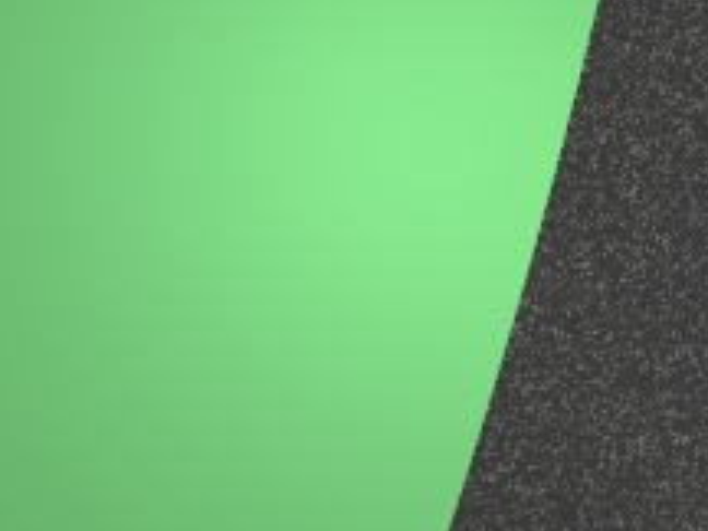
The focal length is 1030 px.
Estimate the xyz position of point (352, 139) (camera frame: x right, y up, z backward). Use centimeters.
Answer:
(0.0, 3.1, -25.0)

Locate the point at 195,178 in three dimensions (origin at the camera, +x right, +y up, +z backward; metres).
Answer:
(-0.038, 0.021, -0.247)

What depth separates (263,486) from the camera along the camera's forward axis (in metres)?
0.255

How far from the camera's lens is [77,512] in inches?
9.90

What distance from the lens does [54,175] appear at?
0.801 feet

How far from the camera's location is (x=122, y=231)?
0.247 m

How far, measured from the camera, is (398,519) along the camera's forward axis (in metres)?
0.259

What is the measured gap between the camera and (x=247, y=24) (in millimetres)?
245

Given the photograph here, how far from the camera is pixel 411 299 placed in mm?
254

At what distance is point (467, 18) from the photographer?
0.820ft

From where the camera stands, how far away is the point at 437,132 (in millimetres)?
252

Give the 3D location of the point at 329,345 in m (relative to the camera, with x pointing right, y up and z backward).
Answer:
(-0.006, -0.020, -0.254)
